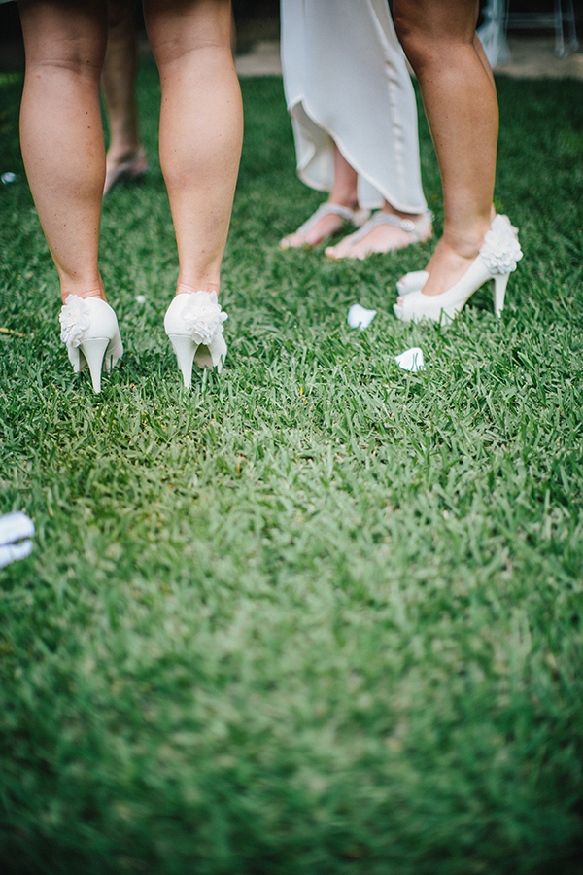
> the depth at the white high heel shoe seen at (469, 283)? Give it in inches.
Roughly 51.2 inches.
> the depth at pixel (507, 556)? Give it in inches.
Roughly 35.3 inches.
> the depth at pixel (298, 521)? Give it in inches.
Roughly 37.2 inches.
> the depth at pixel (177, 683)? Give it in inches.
Roughly 31.5 inches.
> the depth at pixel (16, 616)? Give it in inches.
Roughly 34.1 inches.
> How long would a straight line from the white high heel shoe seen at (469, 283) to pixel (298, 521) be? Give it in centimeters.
Roughly 56.7 centimeters.
